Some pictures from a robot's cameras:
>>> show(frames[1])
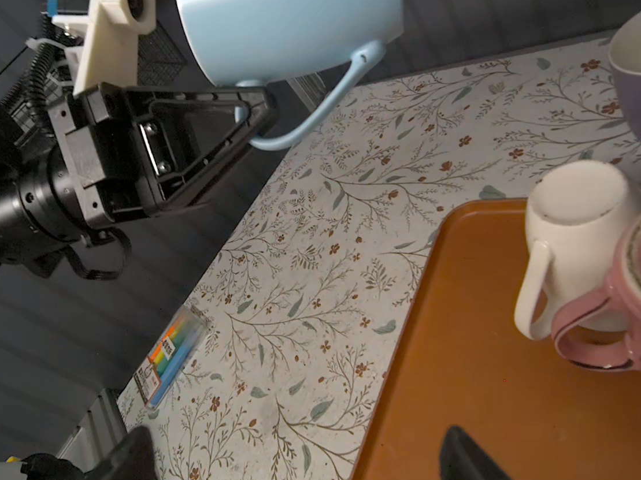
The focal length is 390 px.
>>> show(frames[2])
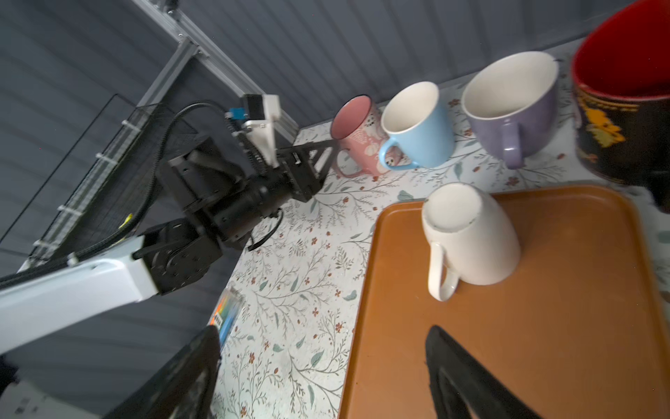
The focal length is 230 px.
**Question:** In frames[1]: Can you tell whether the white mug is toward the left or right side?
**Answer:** right

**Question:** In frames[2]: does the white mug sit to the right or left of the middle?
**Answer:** right

